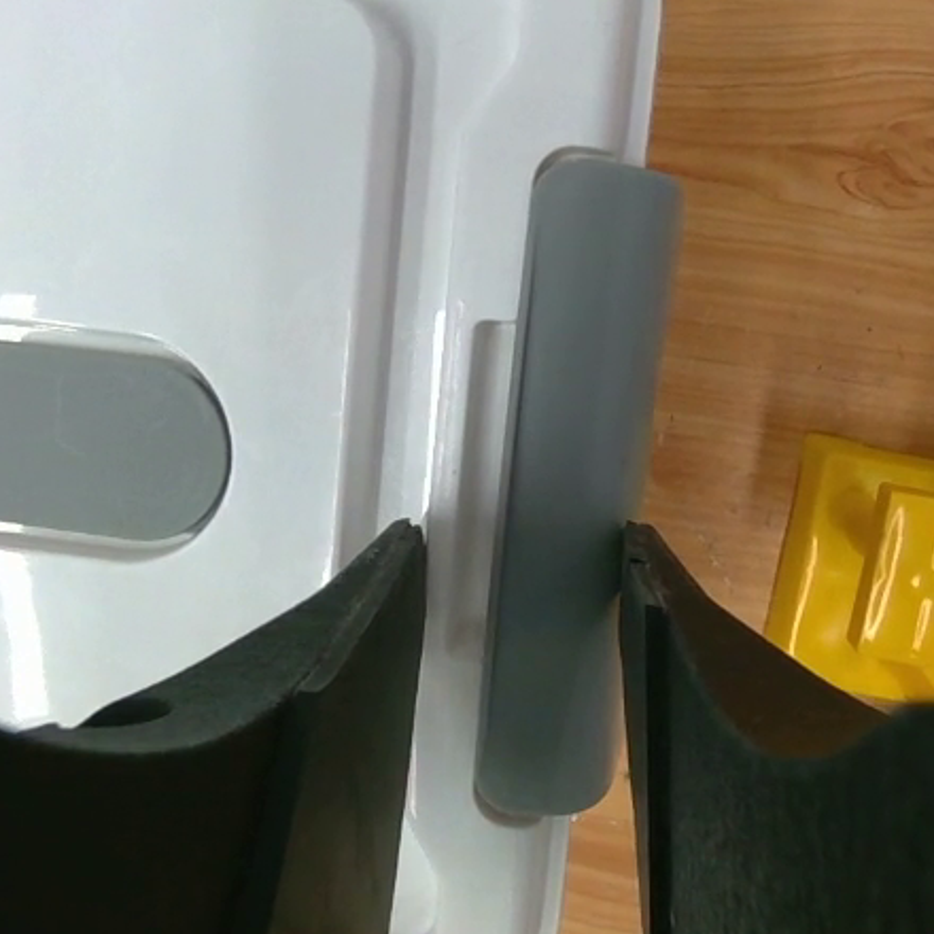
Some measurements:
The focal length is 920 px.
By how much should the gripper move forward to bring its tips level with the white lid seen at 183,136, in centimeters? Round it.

5

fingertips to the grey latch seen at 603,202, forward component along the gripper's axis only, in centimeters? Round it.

3

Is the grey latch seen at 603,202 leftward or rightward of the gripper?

right

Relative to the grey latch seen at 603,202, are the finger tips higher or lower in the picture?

lower

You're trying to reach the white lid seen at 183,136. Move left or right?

left

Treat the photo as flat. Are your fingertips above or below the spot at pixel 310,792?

above

